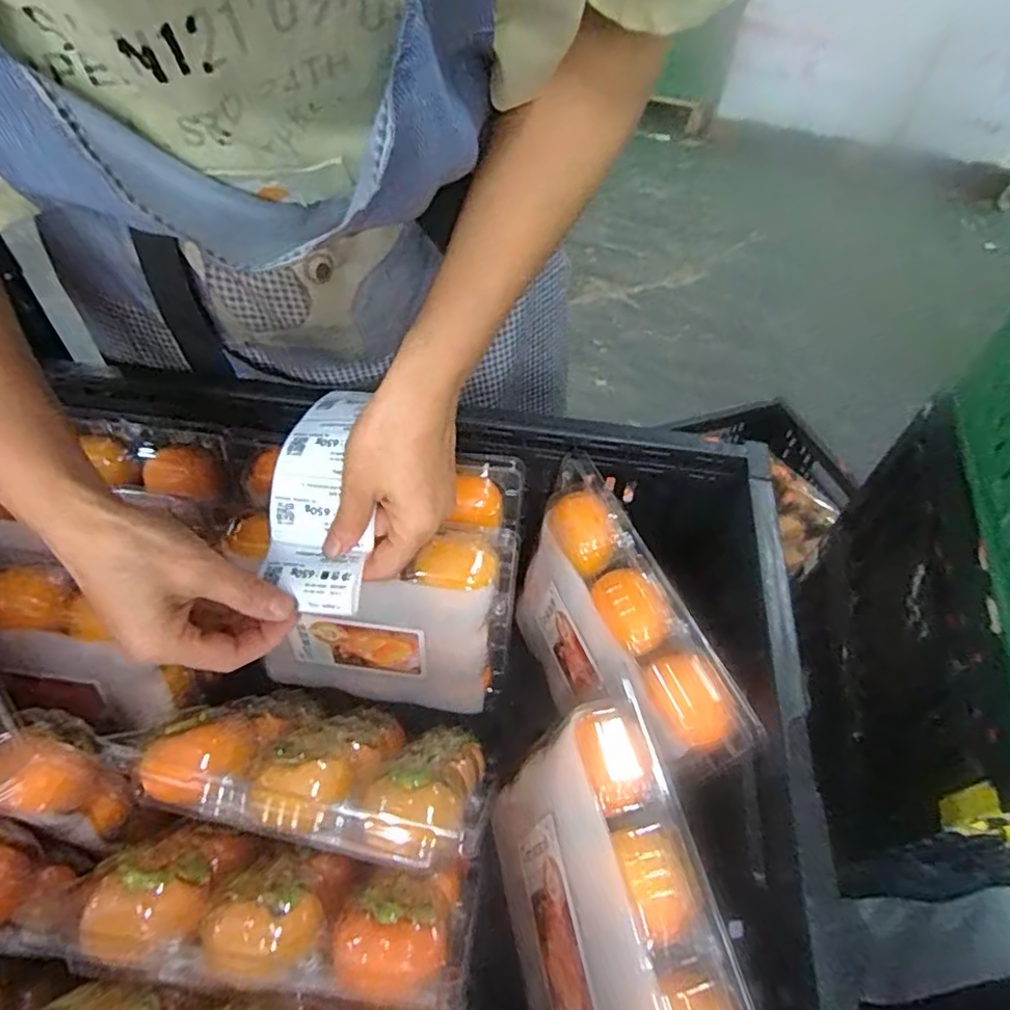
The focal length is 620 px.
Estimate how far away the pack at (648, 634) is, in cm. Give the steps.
Endpoints: (561, 461), (749, 750)
Real span ≈ 23.0 cm
Apparent span = √((749 - 561)² + (750 - 461)²) = 345 px
Depth = focal length × real span / apparent span = 620 × 23.0 / 345 = 41.3 cm
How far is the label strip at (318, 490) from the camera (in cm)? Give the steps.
Endpoints: (337, 391), (310, 615)
Real span ≈ 13.4 cm
Apparent span = √((337 - 310)² + (615 - 391)²) = 226 px
Depth = focal length × real span / apparent span = 620 × 13.4 / 226 = 36.8 cm
